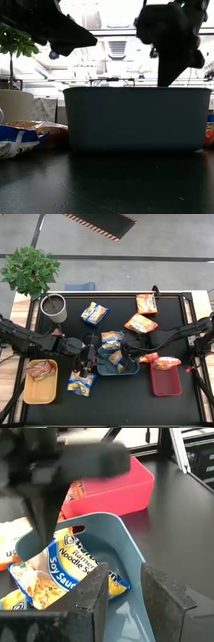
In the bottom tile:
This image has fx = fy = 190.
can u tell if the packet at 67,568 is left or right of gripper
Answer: The answer is left.
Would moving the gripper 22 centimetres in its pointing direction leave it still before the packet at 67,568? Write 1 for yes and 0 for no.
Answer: 0
